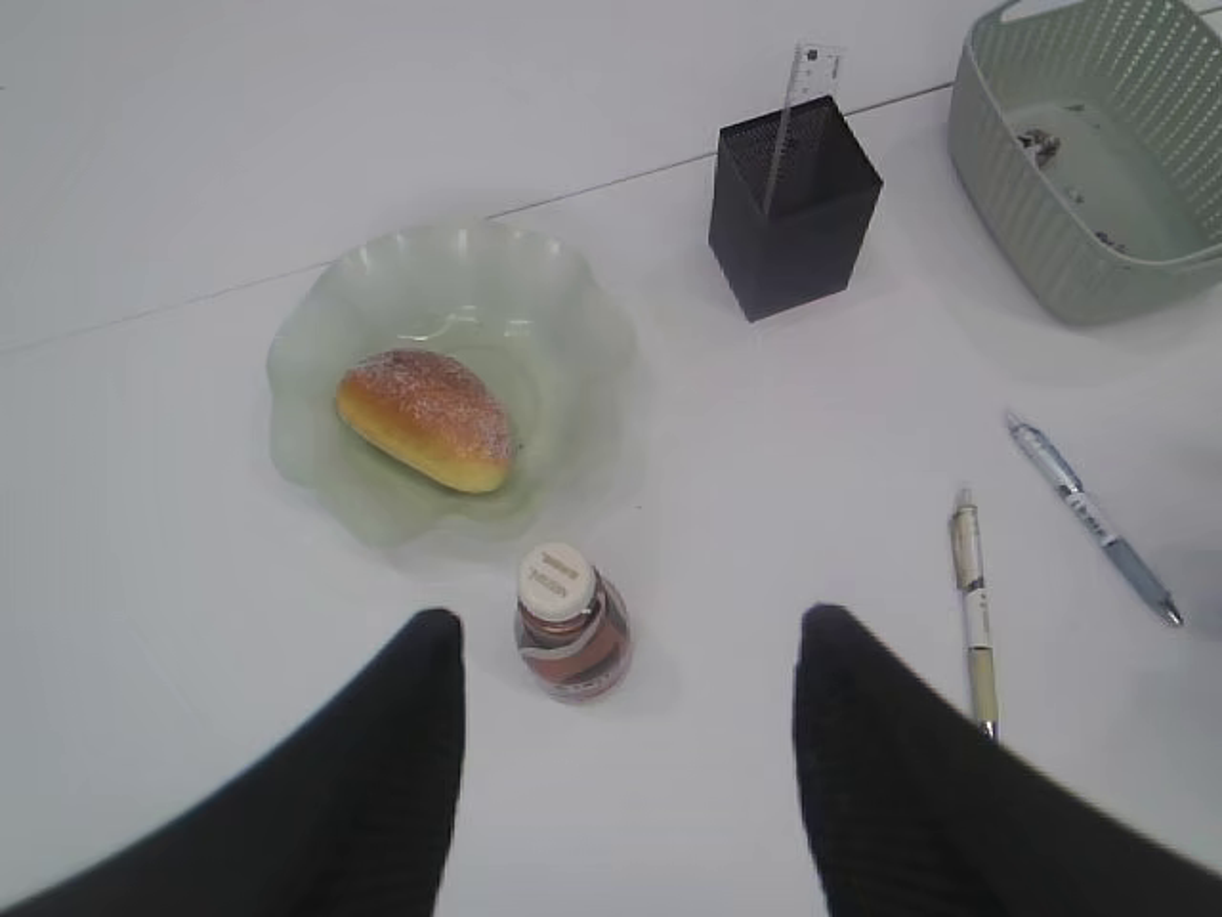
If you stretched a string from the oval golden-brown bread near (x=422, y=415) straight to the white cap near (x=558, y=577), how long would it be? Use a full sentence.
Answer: The distance from the oval golden-brown bread to the white cap is 18.4 centimeters.
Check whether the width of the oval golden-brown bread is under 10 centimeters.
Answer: Yes
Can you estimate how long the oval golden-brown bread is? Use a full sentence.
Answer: The span of the oval golden-brown bread along its longest direction is 10.8 centimeters.
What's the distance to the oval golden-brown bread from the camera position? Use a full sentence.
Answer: The range from the camera to the oval golden-brown bread is 53.2 centimeters.
